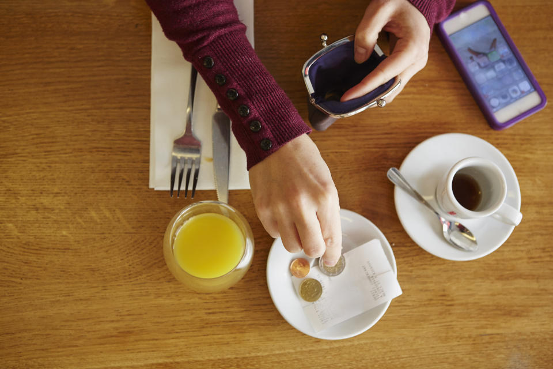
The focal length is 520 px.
I'd like to know the width of the butter knife @ [221, 153]. Give it in cm.
1.6 centimeters
Tell me the distance from the camera to the white saucer @ [290, 297].
a: 79.8 centimeters
b: 121.5 centimeters
c: 52.4 centimeters
d: 185.0 centimeters
c
How much is the width of the white saucer @ [290, 297]?
a: 22.3 centimeters
b: 13.0 centimeters
b
For a two-finger grasp, how wide is the glass of orange juice @ [208, 246]?
a: 18.8 centimeters
b: 8.8 centimeters
b
Estimate depth: the butter knife @ [221, 153].
a: 52.5 centimeters
b: 82.0 centimeters
a
How much length does the paper receipt @ [351, 286] have?
a: 41.1 centimeters
b: 9.8 centimeters
c: 20.1 centimeters
d: 4.8 centimeters
b
Any idea how wide the paper receipt @ [351, 286] is?
a: 3.0 centimeters
b: 6.2 centimeters
b
